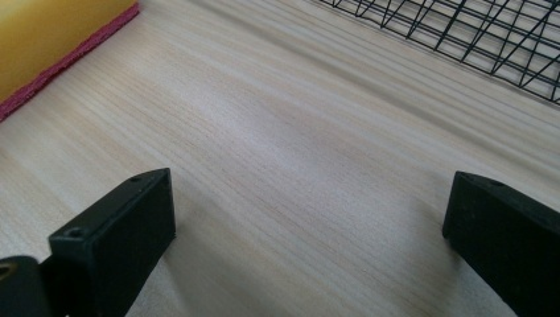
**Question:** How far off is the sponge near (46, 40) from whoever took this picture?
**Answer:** 11.7 centimetres

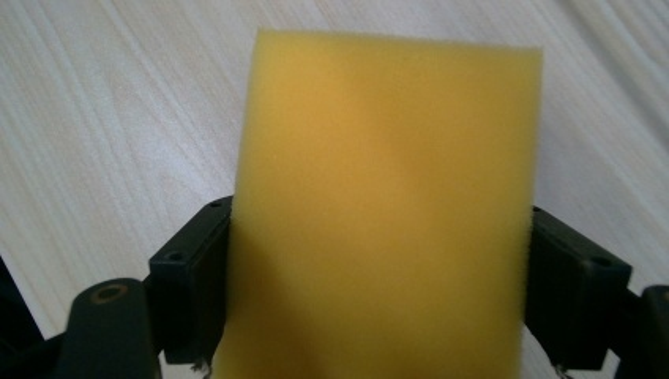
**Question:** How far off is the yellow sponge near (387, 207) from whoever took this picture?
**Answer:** 7.5 centimetres

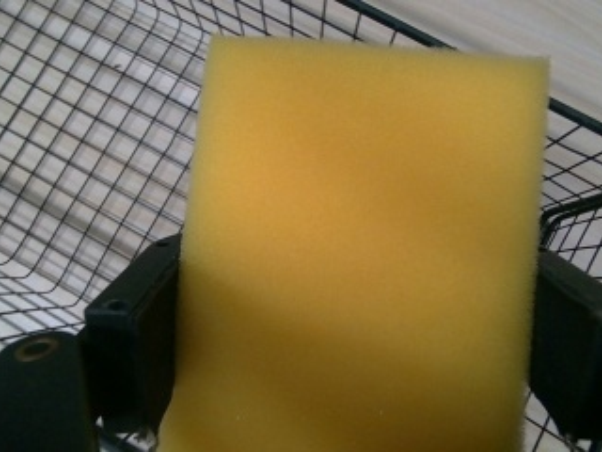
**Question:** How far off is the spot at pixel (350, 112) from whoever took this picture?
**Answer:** 7.7 centimetres

